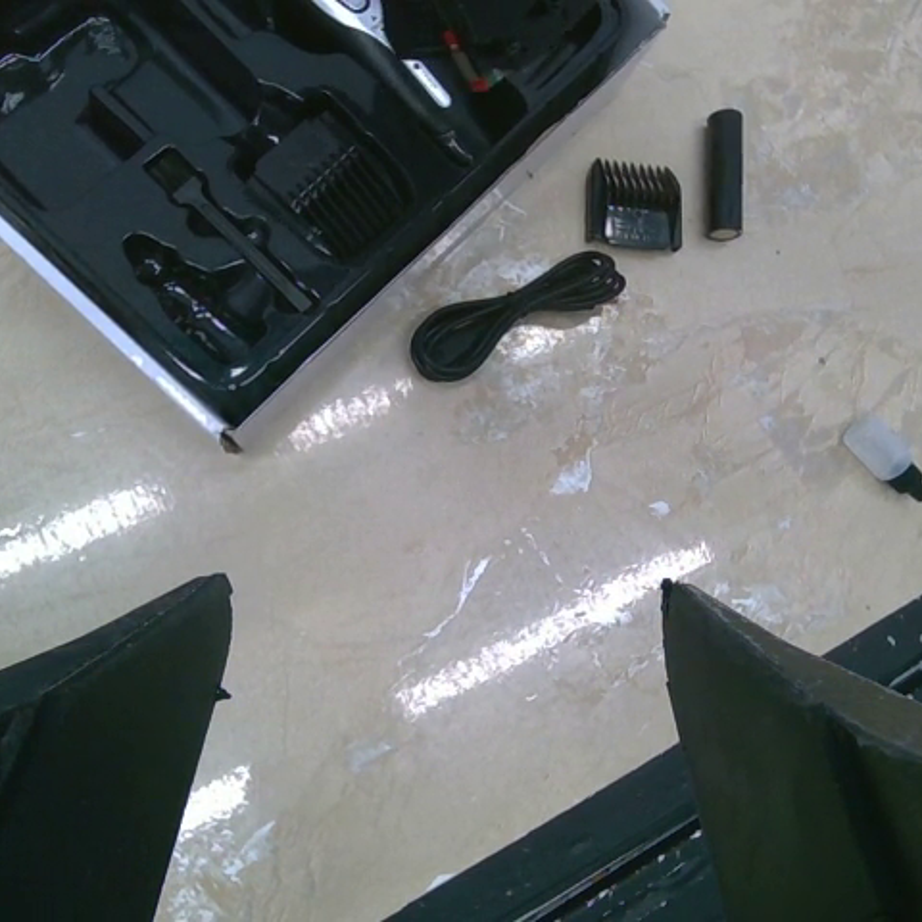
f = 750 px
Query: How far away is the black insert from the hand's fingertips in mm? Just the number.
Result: 307
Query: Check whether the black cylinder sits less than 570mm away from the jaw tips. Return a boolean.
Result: True
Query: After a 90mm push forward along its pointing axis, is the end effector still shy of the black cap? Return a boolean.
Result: True
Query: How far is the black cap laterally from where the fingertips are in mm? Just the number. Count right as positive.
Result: 233
